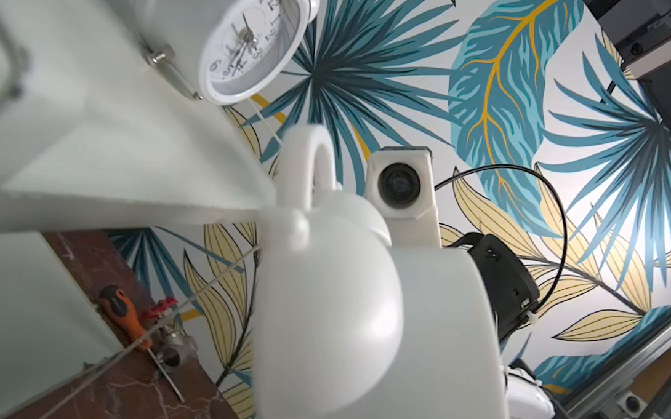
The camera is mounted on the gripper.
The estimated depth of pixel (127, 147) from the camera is 13.1 centimetres.
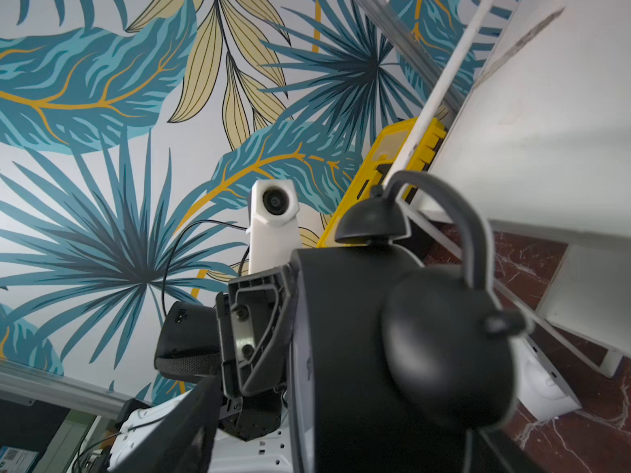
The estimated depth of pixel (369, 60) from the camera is 66.8 centimetres.
